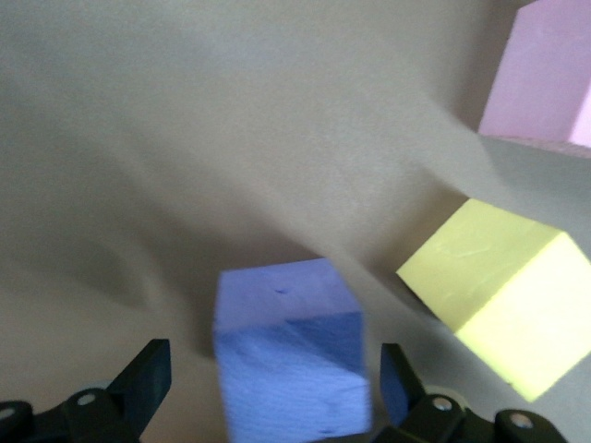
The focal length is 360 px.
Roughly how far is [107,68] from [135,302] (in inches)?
4.55

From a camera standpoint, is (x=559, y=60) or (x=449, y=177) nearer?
(x=559, y=60)

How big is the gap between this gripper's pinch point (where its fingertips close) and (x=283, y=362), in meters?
0.025

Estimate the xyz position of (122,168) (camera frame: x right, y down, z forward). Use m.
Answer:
(-0.084, -0.027, 0.171)

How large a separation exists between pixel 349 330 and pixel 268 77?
12.0 centimetres

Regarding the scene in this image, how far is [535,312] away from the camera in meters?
0.148

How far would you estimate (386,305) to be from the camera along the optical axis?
0.211 m

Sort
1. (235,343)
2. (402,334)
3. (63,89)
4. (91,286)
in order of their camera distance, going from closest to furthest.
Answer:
(235,343)
(63,89)
(91,286)
(402,334)

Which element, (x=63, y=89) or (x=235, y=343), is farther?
(x=63, y=89)

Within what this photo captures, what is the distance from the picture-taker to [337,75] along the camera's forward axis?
172mm

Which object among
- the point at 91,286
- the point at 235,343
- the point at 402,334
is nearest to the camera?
the point at 235,343

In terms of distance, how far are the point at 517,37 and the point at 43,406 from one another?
31.6 cm

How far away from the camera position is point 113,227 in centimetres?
17.8

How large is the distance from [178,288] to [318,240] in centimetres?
7.9

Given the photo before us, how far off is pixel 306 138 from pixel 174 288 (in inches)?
4.13

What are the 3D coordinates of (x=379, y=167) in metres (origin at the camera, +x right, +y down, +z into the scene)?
(0.043, -0.030, 0.188)

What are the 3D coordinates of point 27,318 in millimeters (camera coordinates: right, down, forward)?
(-141, 49, 184)

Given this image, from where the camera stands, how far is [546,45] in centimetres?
15.4

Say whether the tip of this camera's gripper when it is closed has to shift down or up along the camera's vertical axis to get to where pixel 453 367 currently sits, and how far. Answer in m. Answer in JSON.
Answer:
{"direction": "down", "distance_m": 0.030}

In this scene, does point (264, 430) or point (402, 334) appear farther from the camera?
point (402, 334)

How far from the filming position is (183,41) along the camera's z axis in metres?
0.159

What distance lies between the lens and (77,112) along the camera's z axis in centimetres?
16.2

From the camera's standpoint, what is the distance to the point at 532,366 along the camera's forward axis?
156 mm

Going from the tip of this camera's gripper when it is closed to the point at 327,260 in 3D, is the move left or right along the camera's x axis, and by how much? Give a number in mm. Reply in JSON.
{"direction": "right", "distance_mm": 26}

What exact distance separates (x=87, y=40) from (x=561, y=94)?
0.199m

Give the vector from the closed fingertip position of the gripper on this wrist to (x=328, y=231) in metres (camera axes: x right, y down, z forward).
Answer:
(0.026, -0.059, 0.029)

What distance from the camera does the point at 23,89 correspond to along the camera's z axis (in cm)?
15.6
